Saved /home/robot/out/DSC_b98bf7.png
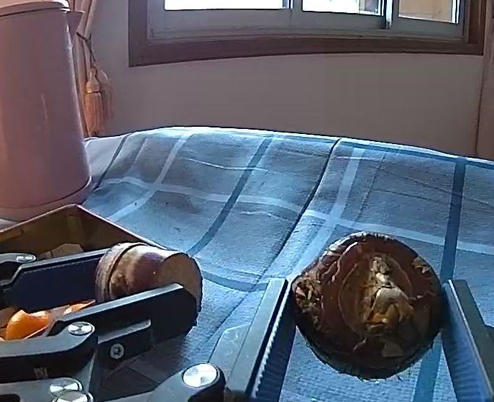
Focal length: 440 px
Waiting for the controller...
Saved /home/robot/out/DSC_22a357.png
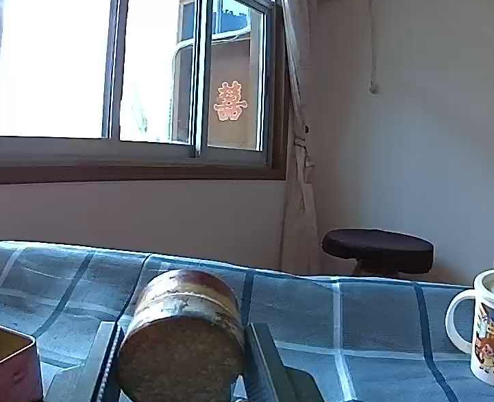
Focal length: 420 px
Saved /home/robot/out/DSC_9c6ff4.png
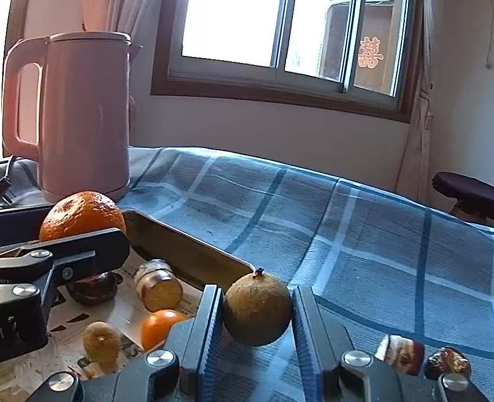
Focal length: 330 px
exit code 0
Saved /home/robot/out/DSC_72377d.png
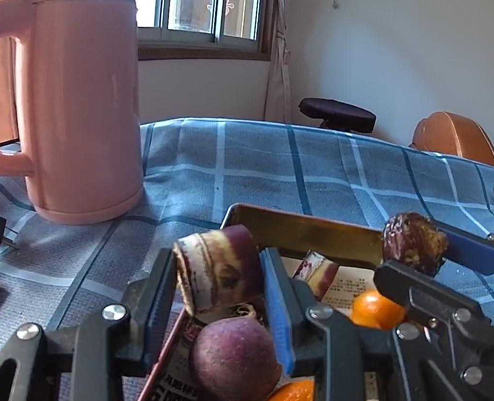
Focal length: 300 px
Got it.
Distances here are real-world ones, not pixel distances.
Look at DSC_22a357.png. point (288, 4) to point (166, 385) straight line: 2500 mm
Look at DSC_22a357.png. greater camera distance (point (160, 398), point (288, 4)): Point (288, 4)
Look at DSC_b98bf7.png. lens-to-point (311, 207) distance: 404 mm
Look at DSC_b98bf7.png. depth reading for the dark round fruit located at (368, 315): 100 mm
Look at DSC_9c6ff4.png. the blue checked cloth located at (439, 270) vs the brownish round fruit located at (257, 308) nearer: The brownish round fruit
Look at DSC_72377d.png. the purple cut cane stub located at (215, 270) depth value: 104 mm
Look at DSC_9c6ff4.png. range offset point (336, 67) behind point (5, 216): 1617 mm
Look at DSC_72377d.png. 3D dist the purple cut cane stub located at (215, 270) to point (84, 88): 215 mm
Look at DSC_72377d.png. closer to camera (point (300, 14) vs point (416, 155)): Point (416, 155)
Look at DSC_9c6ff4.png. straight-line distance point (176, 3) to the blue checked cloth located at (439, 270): 1176 mm
